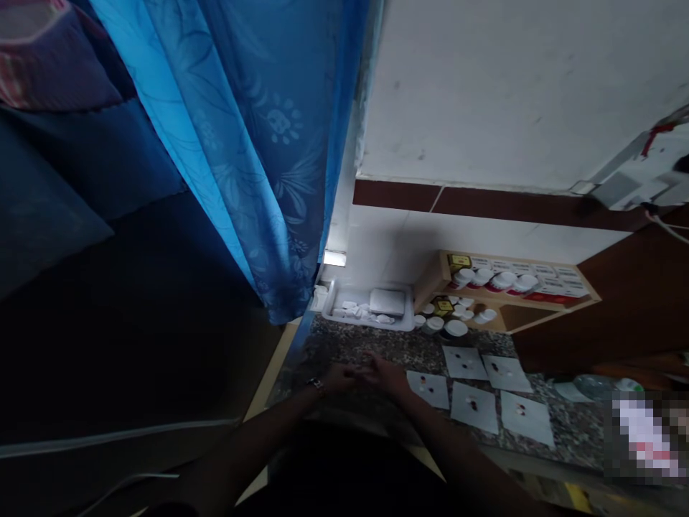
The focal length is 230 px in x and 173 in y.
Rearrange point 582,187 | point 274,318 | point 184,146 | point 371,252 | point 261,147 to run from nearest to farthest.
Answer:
1. point 261,147
2. point 184,146
3. point 582,187
4. point 371,252
5. point 274,318

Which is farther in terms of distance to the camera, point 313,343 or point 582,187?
point 313,343

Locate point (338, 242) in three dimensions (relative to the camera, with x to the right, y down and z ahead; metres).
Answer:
(-0.022, -0.067, 0.720)

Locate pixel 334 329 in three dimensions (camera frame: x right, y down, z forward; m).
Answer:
(-0.030, 0.288, 0.701)

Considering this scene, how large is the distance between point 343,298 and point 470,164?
0.593 meters

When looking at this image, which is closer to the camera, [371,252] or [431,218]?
[431,218]

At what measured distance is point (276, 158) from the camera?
0.947 feet

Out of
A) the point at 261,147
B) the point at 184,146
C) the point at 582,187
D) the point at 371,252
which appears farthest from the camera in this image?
the point at 371,252

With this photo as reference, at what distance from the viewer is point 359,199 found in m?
0.475

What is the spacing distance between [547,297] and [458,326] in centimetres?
21.5

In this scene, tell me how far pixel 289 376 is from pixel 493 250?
66.0 cm

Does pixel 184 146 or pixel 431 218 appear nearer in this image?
pixel 184 146

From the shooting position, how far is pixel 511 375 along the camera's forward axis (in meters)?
0.639

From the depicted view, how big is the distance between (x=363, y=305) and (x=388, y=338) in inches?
5.57

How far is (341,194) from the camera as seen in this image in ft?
1.754

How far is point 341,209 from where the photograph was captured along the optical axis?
57.9 cm

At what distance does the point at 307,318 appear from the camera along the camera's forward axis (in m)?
0.724

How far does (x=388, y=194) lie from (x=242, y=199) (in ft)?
0.929

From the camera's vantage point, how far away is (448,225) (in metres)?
0.505

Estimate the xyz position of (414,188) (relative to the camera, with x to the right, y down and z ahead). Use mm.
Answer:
(133, -179, 443)

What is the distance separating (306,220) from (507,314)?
777 mm

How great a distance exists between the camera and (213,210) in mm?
488

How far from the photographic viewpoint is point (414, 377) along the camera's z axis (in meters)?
0.608
